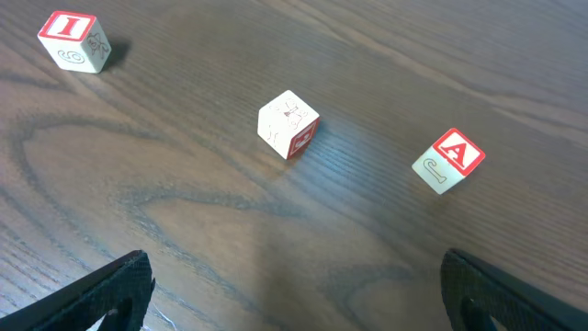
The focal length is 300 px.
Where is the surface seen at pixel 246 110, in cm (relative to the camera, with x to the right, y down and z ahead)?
(-3.5, -4.2, 23.4)

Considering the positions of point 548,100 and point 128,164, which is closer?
point 128,164

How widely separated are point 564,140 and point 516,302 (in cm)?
29.0

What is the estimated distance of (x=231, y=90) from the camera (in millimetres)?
242

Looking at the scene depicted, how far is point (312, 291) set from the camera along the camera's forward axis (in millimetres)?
177

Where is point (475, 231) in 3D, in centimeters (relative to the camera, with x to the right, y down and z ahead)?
(13.1, 4.8, 21.1)

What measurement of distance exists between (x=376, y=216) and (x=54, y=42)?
0.257 metres

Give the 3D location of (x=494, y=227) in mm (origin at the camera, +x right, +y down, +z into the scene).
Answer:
(148, 46, 214)

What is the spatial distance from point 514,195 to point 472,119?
0.074m

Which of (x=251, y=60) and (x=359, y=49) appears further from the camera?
(x=359, y=49)

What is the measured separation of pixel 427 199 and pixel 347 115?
0.295 feet

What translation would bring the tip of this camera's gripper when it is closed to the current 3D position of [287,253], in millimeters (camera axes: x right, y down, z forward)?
(-2, 21, 91)

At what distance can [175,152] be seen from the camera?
0.209m

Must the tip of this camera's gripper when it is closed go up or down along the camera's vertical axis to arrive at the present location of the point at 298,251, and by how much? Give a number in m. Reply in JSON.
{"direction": "down", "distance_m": 0.020}

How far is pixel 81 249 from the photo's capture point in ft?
0.560

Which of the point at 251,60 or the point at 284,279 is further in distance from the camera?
the point at 251,60

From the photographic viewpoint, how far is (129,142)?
0.680 feet

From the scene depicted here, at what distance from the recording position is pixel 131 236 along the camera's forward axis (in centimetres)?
17.8

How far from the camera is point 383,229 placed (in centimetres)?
20.2

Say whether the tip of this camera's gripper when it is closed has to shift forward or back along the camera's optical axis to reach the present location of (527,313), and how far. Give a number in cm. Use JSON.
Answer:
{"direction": "back", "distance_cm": 3.5}

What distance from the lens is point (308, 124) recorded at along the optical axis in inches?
7.85

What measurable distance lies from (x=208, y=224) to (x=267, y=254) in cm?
4.2

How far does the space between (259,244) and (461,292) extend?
0.410ft

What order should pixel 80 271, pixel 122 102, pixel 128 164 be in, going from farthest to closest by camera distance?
pixel 122 102
pixel 128 164
pixel 80 271

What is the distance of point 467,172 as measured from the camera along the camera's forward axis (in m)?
0.196

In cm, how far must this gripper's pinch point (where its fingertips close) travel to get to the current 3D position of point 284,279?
9.0

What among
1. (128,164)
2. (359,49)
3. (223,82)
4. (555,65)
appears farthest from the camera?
(555,65)
